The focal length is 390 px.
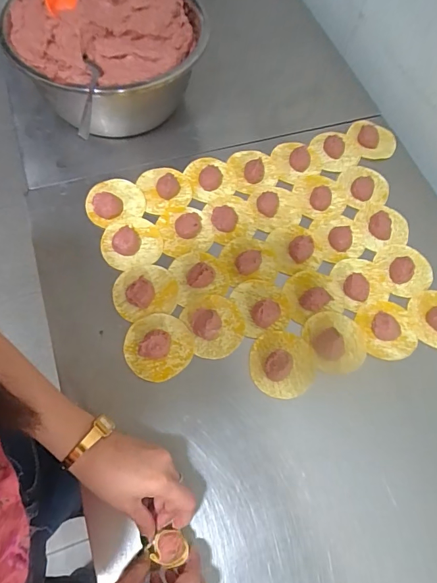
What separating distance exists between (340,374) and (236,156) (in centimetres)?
36.0

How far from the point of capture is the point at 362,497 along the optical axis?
0.430m

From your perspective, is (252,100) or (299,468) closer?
(299,468)

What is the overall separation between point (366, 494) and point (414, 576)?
8.5cm

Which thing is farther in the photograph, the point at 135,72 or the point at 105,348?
the point at 135,72

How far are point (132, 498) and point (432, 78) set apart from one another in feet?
2.352

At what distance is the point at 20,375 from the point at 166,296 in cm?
21.0

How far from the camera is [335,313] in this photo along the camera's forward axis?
51.7cm

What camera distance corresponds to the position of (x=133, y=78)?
516 mm

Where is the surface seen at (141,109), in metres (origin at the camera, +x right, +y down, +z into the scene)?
(-0.111, -0.261, 0.559)

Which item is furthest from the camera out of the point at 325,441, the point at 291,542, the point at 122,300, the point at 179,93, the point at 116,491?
the point at 179,93

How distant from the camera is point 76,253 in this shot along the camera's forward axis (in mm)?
526

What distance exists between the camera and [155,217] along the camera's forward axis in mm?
556

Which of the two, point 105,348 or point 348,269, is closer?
point 105,348

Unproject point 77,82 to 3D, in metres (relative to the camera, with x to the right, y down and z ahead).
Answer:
(-0.187, -0.275, 0.511)

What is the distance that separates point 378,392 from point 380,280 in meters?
0.156

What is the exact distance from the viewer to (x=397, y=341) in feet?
1.662

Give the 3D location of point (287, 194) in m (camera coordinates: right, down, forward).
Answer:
(0.105, -0.148, 0.592)

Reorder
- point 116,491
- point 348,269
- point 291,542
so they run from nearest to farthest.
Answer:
point 116,491, point 291,542, point 348,269

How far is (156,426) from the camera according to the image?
444mm

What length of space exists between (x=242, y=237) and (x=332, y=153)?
8.51 inches

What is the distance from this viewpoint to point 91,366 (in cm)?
46.4

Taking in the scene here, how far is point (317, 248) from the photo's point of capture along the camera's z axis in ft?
1.820
